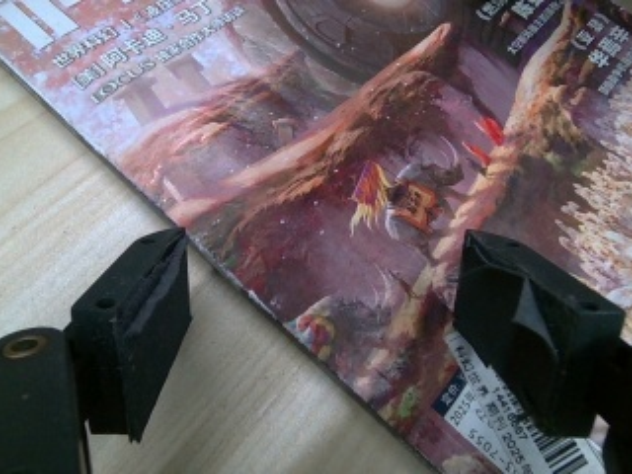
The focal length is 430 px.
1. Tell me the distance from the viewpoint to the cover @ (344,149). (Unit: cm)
It's roughly 12.6cm from the lens.
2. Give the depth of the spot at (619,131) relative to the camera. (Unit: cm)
Maybe 15.0cm.
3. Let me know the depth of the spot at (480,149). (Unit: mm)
Roughly 135mm.
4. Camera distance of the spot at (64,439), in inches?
Around 1.7in.
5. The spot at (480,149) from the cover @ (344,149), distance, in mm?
I get 43mm.
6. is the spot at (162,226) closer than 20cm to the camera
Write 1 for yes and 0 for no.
1
